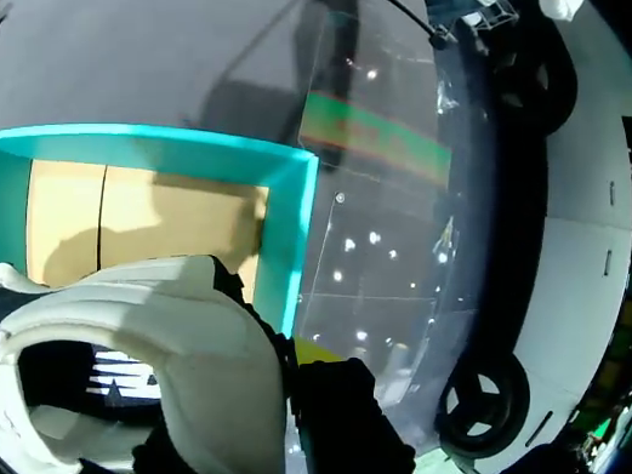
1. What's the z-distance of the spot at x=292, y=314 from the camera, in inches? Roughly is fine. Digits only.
8
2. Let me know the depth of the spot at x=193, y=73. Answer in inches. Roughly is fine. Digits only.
10
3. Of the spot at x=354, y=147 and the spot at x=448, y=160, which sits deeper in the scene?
spot at x=448, y=160
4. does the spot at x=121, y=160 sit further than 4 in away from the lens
Yes.
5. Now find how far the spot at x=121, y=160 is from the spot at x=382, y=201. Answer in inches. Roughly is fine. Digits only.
14
